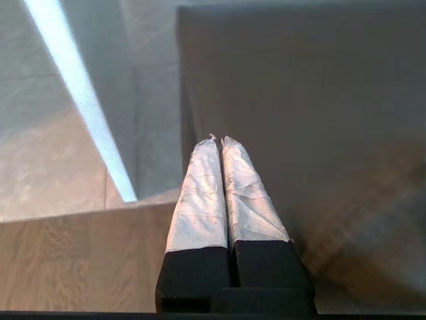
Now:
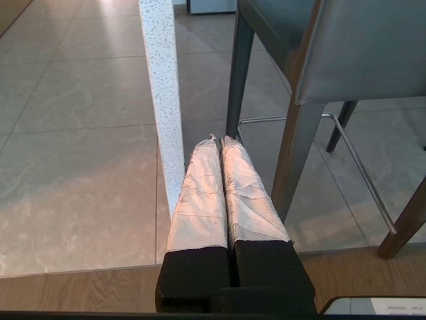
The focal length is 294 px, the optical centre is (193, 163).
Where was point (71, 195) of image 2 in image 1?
[22, 147]
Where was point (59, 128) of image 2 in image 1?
[6, 76]
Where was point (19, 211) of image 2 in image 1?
out of view
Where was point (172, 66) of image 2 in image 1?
[61, 26]
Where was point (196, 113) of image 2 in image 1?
[149, 57]
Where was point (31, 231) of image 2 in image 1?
out of view
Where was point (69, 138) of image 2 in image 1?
[17, 87]
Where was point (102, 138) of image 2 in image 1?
[52, 86]
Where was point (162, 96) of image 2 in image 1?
[61, 57]
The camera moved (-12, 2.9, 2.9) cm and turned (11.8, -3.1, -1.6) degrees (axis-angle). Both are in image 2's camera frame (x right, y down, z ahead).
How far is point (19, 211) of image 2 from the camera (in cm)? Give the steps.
Match in image 1: out of view, so can't triangulate
Depth by eye ≈ 93.9 cm
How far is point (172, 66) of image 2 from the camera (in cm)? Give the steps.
Match in image 1: (61, 26)
Lens distortion: small
Corrected for the turn = (61, 26) rotated by (-11.8, 3.1, 1.6) degrees = (91, 93)
Parallax in x = 91 - 172 = -81 px
Pixels from centre = 91 - 193 = -102 px
Depth = (focal length × move right - pixels from centre × move ahead) / parallax = (294 × (-12) - (-102) × 2.9) / (-81) = (-3528 - (-295.8)) / (-81) = -3232.2 / (-81) = 39.9 cm
